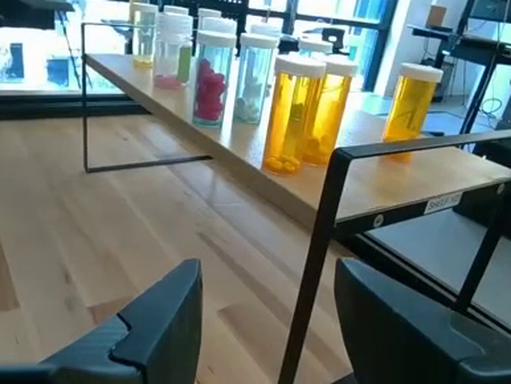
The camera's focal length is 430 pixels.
**I'd like the distance from the camera to the yellowish bottle at (301,70). Use cm. Leave out the unit.**
22.5

**Width of the yellowish bottle at (301,70) please. Use cm. Leave out the unit.**
2.4

**The length of the yellowish bottle at (301,70) is what in cm? Leave out the unit.**
6.3

